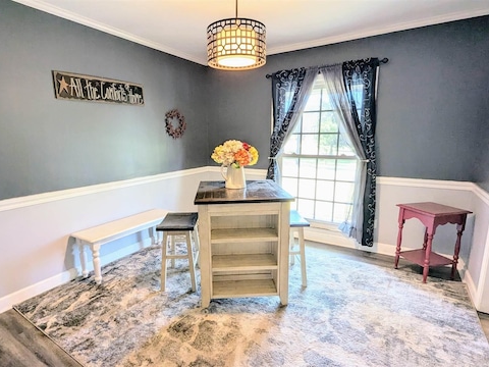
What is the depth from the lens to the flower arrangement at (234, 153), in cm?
231.6
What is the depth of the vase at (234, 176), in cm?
243.2
